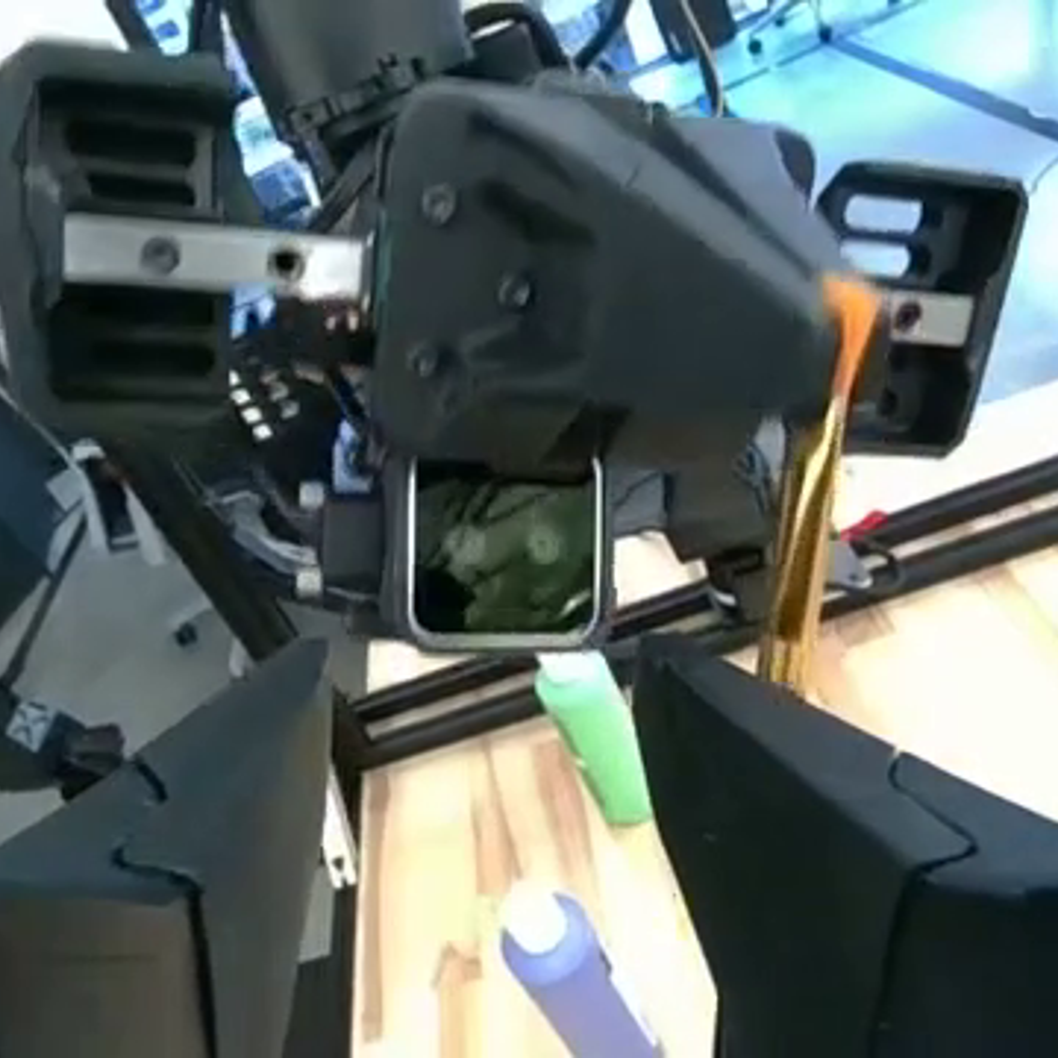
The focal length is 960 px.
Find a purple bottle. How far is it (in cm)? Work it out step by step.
Position in the image: (556, 965)
Endpoints: (535, 1000), (606, 959)
Apparent size = √((606 - 535)² + (1000 - 959)²) = 82 px
True size ≈ 4.2 cm
Distance from the camera = focal length × true size / apparent size = 960 × 4.2 / 82 = 49.2 cm
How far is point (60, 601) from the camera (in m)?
3.473
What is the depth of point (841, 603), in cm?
73.5
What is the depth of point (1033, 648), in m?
0.647
